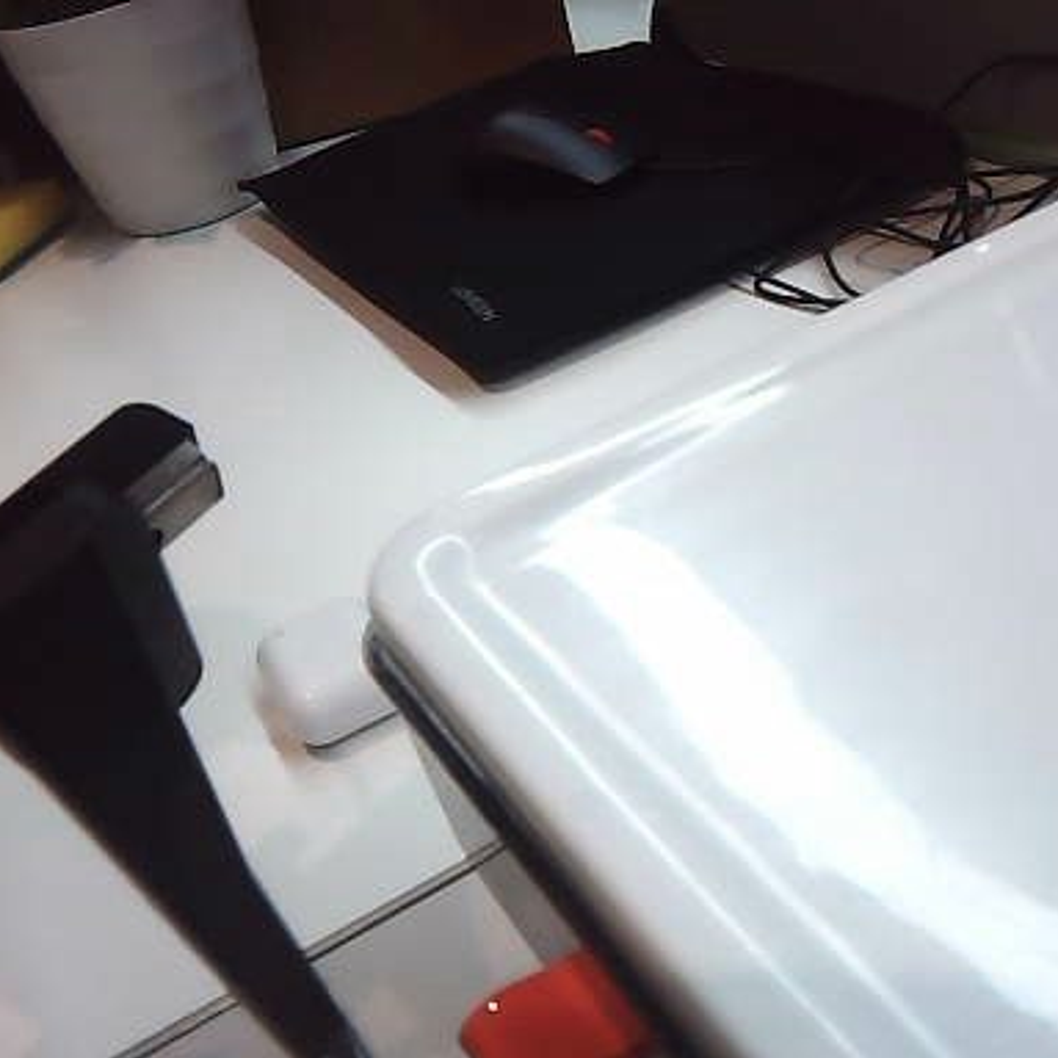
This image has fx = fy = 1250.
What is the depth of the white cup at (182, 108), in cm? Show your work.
Physical span ≈ 13.2 cm
Edge pixels: (55, 138), (263, 90)
Apparent span = √((263 − 55)² + (138 − 90)²) = 213 px
Distance = focal length × physical span ÷ apparent span = 1250 × 13.2 ÷ 213 = 77.5 cm
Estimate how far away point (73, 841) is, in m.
0.388
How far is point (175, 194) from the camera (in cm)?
81.2
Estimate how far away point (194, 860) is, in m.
0.176
